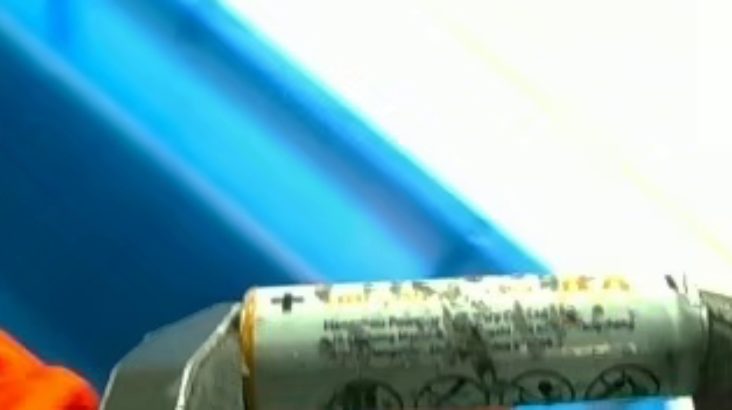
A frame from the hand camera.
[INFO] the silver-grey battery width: 14 mm
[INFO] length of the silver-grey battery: 47 mm
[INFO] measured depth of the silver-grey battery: 96 mm
